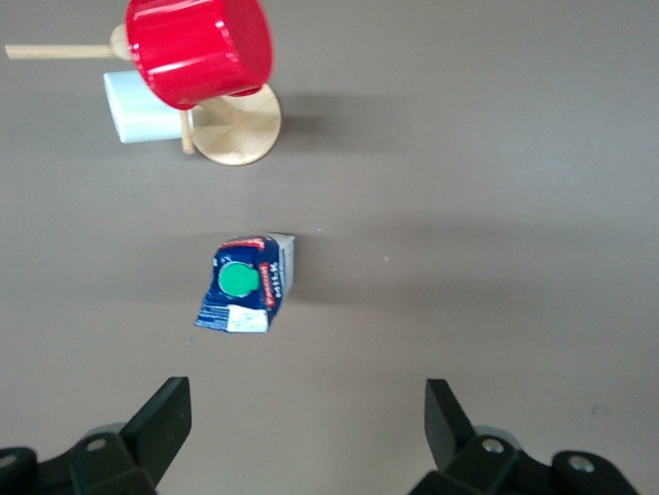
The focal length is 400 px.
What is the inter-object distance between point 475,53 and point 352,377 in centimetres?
48.6

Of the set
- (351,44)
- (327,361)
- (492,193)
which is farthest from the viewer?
(327,361)

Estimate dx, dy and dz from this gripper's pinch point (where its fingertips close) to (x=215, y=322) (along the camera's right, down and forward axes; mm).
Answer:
(-99, 4, 209)

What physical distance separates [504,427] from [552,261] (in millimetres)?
268

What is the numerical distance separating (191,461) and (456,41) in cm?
72.8

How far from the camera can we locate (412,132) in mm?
541

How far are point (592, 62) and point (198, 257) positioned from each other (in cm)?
59.9

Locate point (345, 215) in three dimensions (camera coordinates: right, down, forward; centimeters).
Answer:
(1.8, -5.2, 56.0)

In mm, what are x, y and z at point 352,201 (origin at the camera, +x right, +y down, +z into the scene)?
(28, -70, 556)

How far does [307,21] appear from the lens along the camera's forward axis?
1.694 feet

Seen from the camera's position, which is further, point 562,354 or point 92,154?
point 562,354

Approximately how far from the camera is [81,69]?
0.524 metres

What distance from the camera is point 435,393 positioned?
0.453 feet

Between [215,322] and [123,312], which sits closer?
[215,322]

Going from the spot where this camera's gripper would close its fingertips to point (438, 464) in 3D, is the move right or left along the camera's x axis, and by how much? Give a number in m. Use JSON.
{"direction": "right", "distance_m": 0.045}

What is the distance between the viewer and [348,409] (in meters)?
0.611

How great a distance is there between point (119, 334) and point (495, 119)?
61.8 centimetres

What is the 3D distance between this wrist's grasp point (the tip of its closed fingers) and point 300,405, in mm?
479

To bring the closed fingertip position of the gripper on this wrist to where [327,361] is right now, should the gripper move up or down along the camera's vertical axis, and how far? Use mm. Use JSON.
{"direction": "down", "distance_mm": 101}

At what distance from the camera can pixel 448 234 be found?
0.565 meters

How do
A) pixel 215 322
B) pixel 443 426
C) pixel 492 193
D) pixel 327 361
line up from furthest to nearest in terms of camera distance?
pixel 327 361 > pixel 492 193 > pixel 215 322 > pixel 443 426

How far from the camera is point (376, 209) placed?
55.8 centimetres

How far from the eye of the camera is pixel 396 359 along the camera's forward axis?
23.49 inches

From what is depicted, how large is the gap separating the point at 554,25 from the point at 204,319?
0.566 meters

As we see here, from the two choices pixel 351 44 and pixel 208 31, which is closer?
pixel 208 31

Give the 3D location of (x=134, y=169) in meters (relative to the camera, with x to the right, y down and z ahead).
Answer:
(-0.273, -0.113, 0.547)

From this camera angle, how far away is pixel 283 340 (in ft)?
1.938
